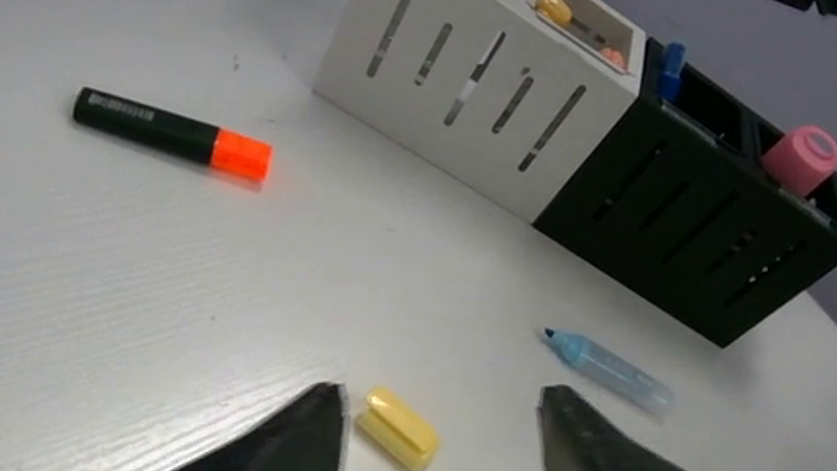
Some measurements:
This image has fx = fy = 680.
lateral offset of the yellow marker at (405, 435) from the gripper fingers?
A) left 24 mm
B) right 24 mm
A) left 24 mm
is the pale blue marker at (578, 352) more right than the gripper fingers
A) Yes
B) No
A) Yes
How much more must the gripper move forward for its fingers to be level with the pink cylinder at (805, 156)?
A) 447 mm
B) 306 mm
B) 306 mm
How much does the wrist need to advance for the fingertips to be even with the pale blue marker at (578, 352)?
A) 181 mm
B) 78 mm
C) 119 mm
A) 181 mm
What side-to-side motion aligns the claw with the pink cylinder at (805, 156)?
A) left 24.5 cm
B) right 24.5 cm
B) right 24.5 cm
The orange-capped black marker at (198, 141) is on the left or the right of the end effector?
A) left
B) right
A) left
